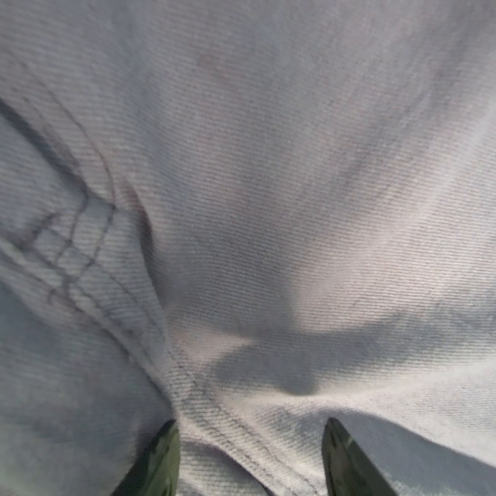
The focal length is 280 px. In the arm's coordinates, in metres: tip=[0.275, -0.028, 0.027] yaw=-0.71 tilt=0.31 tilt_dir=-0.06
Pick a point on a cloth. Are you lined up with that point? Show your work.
Cloth: pixel (245, 219)
Where the gripper would land: (237, 394)
Error right in the picture ≈ 0.003 m
Error up in the picture ≈ 0.064 m
Picture right, in the arm's axes = (cos(yaw), sin(yaw)) = (cos(-0.71), sin(-0.71)) = (0.758, -0.652)
Picture up, in the arm's axes = (-sin(yaw), cos(yaw)) = (0.652, 0.758)
Move = error right × picture right + error up × picture up = 0.003 × (0.758, -0.652) + 0.064 × (0.652, 0.758) = (0.044, 0.047) m
Goal = tip + move = (0.275, -0.028) + (0.044, 0.047) = (0.319, 0.019) m
Length of the move = √(0.044² + 0.047²) = 0.064 m
Lined up (within 0.02 m)? 0.064 ≥ 0.02, so no
